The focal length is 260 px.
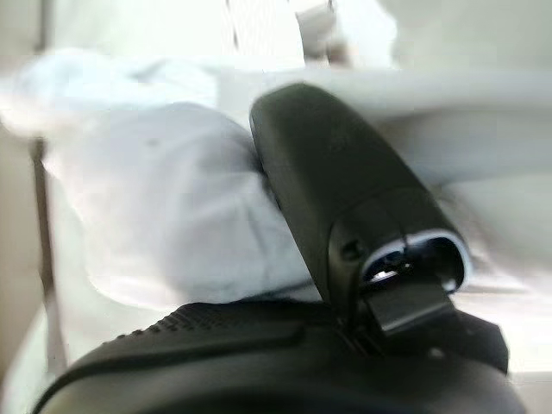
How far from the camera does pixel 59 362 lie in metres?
0.445

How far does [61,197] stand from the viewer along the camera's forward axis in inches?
18.84

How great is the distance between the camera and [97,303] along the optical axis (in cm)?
46.0

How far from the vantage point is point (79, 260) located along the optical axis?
464 millimetres

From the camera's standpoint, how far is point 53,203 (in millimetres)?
477

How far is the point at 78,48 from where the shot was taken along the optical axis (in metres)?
0.483

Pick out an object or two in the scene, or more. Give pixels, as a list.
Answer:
- white cloth [165,198]
